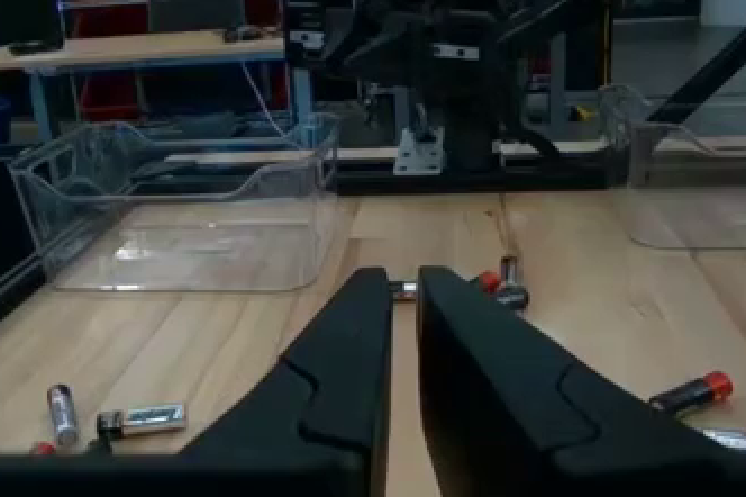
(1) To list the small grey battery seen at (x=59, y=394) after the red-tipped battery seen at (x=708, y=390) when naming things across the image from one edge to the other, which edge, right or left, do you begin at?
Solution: Right
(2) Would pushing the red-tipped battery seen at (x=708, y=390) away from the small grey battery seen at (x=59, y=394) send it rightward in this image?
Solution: Yes
